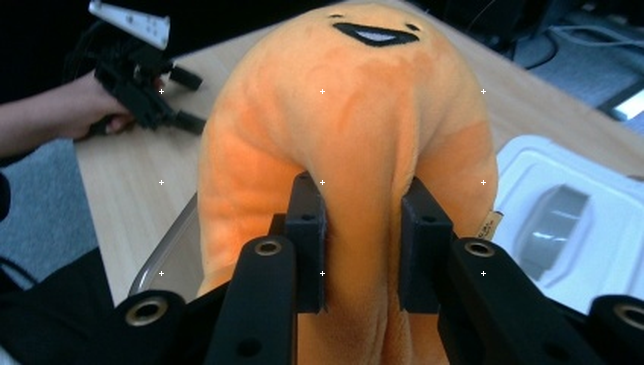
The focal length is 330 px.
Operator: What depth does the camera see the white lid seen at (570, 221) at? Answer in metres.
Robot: 0.283 m
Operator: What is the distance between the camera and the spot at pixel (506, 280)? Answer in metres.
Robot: 0.062 m
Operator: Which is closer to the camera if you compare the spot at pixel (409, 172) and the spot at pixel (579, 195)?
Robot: the spot at pixel (409, 172)
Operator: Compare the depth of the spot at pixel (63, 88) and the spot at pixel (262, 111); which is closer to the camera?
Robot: the spot at pixel (262, 111)
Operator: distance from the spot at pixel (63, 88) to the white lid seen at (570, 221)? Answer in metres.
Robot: 0.536 m
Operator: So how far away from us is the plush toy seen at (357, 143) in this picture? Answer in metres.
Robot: 0.085 m
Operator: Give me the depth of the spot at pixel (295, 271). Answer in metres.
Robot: 0.066 m
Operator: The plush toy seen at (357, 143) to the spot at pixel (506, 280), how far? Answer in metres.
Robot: 0.045 m
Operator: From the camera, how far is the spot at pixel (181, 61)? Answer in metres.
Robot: 0.528 m
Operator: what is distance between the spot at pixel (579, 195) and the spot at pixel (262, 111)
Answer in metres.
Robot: 0.328 m
